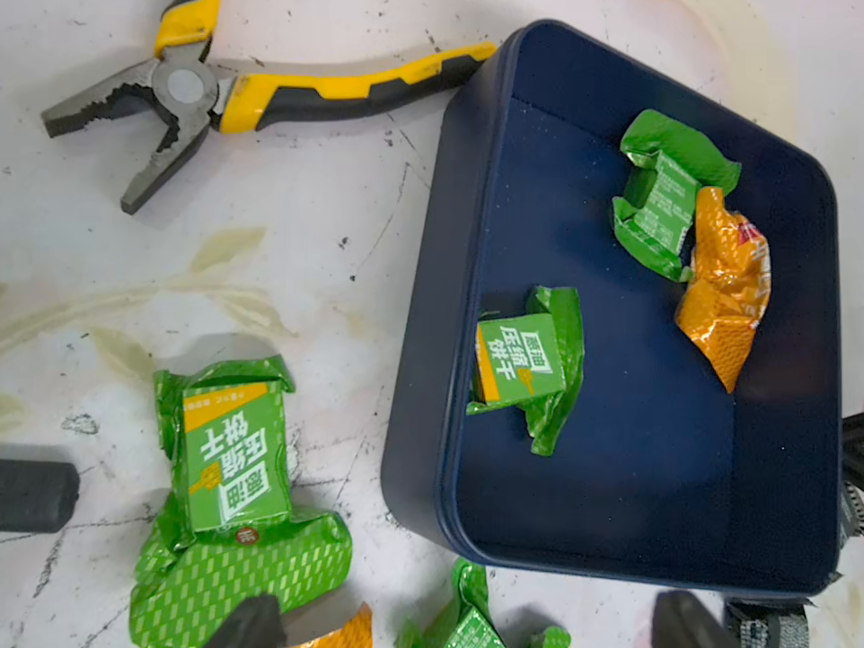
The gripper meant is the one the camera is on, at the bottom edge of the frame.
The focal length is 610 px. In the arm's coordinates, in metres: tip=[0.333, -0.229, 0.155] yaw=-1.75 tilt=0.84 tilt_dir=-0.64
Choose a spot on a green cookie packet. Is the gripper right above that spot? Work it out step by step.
Green cookie packet: pixel (231, 545)
Going straight down, the gripper lands at: (310, 540)
Gap right in the image ≈ -0.024 m
Gap up in the image ≈ 0.000 m
Image right, in the arm's axes = (cos(yaw), sin(yaw)) = (cos(-1.75), sin(-1.75)) = (-0.178, -0.984)
Image up, in the arm's axes = (-sin(yaw), cos(yaw)) = (0.984, -0.178)
Move = gap right × image right + gap up × image up = -0.024 × (-0.178, -0.984) + 0.000 × (0.984, -0.178) = (0.004, 0.024) m
New position = tip + move = (0.333, -0.229) + (0.004, 0.024) = (0.337, -0.205) m
Distance to move = √(0.004² + 0.024²) = 0.024 m
Lined up (within 0.02 m)? 0.024 ≥ 0.02, so no
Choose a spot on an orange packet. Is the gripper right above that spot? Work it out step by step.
Orange packet: pixel (722, 306)
Going straight down, the gripper lands at: (310, 540)
Gap right in the image ≈ 0.189 m
Gap up in the image ≈ 0.089 m
Image right, in the arm's axes = (cos(yaw), sin(yaw)) = (cos(-1.75), sin(-1.75)) = (-0.178, -0.984)
Image up, in the arm's axes = (-sin(yaw), cos(yaw)) = (0.984, -0.178)
Move = gap right × image right + gap up × image up = 0.189 × (-0.178, -0.984) + 0.089 × (0.984, -0.178) = (0.054, -0.202) m
New position = tip + move = (0.333, -0.229) + (0.054, -0.202) = (0.387, -0.431) m
Distance to move = √(0.054² + (-0.202)²) = 0.209 m
Lined up (within 0.02 m)? 0.209 ≥ 0.02, so no
